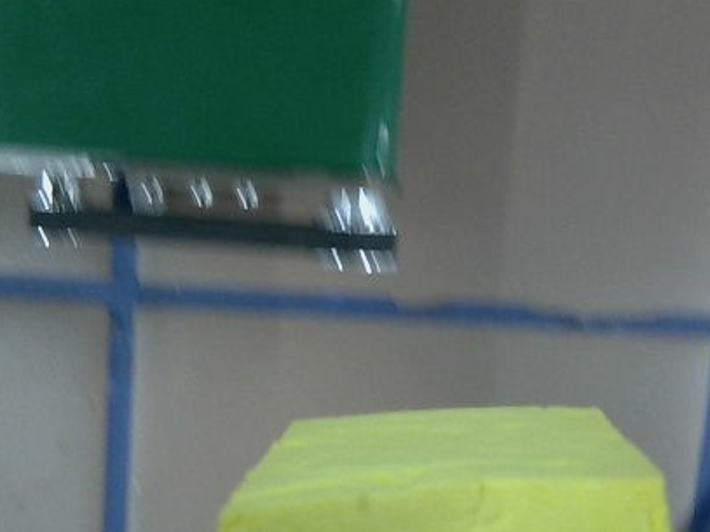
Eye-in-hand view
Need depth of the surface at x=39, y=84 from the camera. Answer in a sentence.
The surface at x=39, y=84 appears at a camera distance of 243 mm.

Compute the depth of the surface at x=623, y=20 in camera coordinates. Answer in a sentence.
The estimated depth of the surface at x=623, y=20 from the camera is 311 mm.

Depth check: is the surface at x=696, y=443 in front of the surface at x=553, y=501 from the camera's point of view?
No.

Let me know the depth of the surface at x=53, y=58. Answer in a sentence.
Seen from the camera, the surface at x=53, y=58 lies at a depth of 243 mm.

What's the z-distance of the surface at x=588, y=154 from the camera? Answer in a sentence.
The estimated depth of the surface at x=588, y=154 from the camera is 314 mm.

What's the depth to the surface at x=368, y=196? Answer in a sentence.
The camera is separated from the surface at x=368, y=196 by 311 mm.

